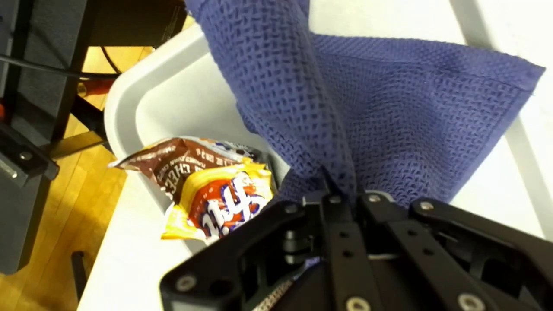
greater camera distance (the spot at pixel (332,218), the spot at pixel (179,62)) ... spot at pixel (179,62)
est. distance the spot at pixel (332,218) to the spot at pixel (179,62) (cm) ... 19.6
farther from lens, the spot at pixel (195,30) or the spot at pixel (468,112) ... spot at pixel (195,30)
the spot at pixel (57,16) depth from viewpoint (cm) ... 24.7
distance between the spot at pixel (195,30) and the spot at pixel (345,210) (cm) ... 18.3
